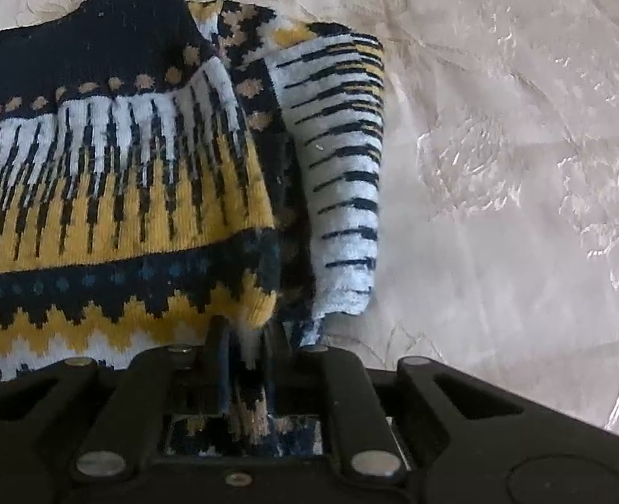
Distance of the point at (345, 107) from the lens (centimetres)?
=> about 19.1 cm
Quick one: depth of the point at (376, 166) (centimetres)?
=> about 18.3 cm
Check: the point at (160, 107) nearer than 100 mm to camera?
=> no
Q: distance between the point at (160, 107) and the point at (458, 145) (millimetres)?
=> about 138 mm
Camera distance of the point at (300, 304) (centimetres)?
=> about 16.5 cm
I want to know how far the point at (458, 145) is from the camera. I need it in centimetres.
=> about 19.6 cm
